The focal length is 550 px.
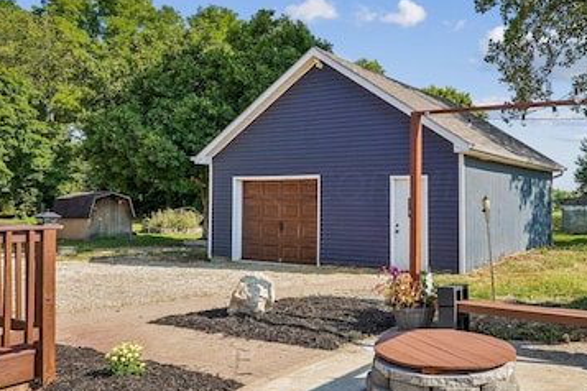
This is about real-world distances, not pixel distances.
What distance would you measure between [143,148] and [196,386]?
14.8 metres

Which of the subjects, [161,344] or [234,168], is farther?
[234,168]

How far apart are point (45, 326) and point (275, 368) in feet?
6.39

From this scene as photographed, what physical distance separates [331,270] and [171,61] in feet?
36.0

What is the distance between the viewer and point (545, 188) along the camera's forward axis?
16690 mm

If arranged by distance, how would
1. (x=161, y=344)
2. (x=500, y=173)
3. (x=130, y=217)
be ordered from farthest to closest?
1. (x=130, y=217)
2. (x=500, y=173)
3. (x=161, y=344)

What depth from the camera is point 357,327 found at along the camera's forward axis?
263 inches

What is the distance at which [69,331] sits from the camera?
719cm

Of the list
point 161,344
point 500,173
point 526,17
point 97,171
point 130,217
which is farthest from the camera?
point 130,217

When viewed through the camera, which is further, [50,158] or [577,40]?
[50,158]

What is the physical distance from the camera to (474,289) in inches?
375

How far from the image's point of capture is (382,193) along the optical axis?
13010mm

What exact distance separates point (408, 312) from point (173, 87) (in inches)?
604

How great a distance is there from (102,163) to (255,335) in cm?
1508

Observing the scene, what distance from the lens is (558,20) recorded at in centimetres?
1719

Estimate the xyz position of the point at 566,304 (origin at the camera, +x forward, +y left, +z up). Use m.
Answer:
(7.39, -3.93, -1.59)

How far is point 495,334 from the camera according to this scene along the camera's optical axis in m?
6.24

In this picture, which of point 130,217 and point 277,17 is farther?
point 130,217

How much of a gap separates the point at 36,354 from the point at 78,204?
20.2 meters

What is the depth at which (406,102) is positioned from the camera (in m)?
12.5

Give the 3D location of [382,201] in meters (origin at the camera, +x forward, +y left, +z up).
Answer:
(13.00, -2.16, -0.14)

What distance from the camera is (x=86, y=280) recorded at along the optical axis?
12054mm

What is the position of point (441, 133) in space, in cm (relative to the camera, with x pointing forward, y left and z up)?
(1170, -328, 137)
